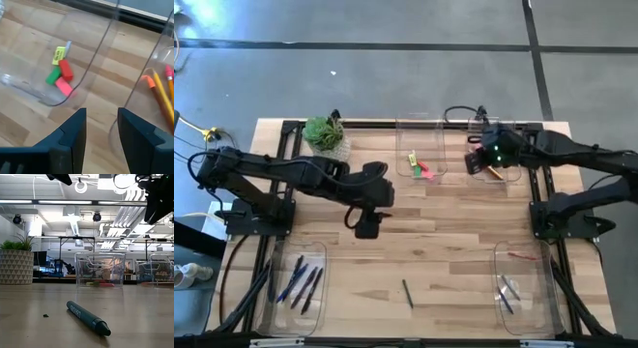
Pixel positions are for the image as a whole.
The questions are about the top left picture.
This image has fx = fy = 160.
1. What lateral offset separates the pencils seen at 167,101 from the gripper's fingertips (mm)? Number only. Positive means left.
-137
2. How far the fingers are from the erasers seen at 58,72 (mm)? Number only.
268
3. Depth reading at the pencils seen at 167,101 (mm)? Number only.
296
